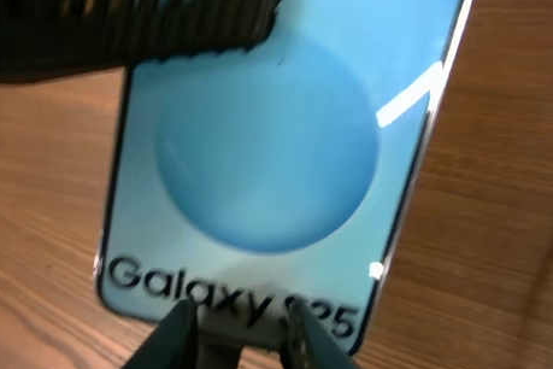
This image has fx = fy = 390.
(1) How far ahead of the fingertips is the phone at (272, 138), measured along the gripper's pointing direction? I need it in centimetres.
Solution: I'd say 1.2 centimetres.
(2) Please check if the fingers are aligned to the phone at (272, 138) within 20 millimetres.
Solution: No
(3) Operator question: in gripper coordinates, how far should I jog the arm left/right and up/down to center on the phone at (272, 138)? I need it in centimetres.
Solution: Shift 0.7 centimetres right and 4.2 centimetres up.
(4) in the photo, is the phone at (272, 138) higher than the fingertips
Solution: Yes.
